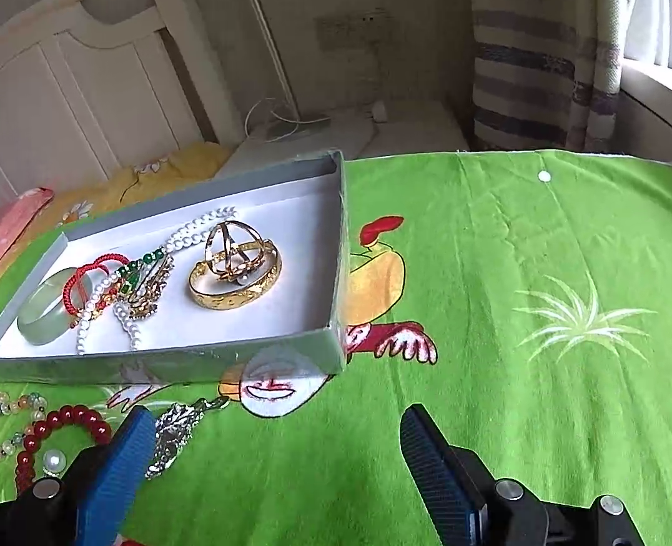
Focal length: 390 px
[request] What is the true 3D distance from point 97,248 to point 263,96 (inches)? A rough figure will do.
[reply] 29 inches
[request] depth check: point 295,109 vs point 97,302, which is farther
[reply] point 295,109
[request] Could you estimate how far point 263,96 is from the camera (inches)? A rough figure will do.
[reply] 36 inches
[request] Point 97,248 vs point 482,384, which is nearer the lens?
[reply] point 482,384
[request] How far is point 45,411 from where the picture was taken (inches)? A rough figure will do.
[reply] 7 inches
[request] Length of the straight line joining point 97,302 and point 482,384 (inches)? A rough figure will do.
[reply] 10 inches
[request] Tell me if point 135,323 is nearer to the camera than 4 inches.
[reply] no
